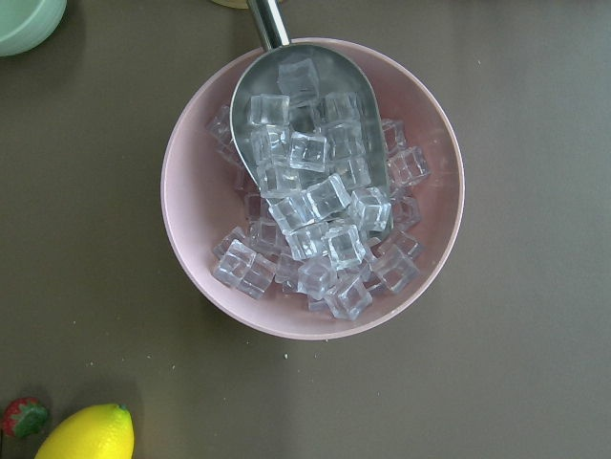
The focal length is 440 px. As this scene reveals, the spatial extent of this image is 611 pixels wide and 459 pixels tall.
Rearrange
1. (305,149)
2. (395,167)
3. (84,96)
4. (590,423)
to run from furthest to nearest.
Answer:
(84,96)
(590,423)
(395,167)
(305,149)

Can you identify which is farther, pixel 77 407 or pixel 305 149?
pixel 77 407

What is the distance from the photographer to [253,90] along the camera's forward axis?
0.969 ft

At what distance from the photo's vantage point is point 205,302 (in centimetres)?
38.7

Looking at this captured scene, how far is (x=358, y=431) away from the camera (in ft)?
1.227

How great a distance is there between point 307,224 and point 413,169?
0.095m

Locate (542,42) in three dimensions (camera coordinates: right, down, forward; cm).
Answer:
(20.7, -16.2, 38.6)

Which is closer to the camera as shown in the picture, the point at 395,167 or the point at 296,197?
the point at 296,197

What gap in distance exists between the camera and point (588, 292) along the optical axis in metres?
0.371

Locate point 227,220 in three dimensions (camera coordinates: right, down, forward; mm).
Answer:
(-65, -6, 362)

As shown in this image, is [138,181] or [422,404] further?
[138,181]

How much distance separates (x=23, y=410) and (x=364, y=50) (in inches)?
15.43

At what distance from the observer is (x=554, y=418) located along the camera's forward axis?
1.203 feet

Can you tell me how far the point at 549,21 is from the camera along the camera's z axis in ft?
1.269

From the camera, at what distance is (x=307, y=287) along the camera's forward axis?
31.2 centimetres

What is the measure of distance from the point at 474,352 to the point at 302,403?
0.152 metres

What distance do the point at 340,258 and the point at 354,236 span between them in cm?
1.8

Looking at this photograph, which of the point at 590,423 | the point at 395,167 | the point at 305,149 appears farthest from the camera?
the point at 590,423

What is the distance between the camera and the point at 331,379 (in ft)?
1.239

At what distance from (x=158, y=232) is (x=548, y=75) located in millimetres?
370

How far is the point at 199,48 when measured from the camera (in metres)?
0.402

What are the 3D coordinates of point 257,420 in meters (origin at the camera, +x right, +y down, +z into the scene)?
(-0.042, 0.165, 0.379)

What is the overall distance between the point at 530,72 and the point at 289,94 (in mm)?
227
